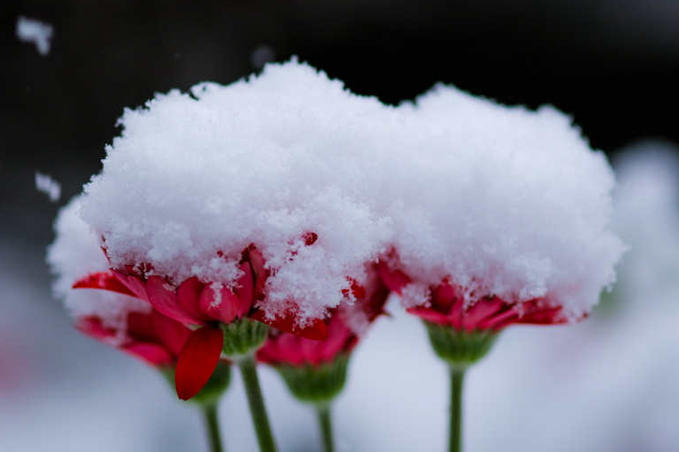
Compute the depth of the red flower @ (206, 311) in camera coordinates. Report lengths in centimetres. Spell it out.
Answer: Fifteen centimetres
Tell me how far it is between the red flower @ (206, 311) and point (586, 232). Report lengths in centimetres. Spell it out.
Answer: Eight centimetres
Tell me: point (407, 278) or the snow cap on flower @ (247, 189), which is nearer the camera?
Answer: The snow cap on flower @ (247, 189)
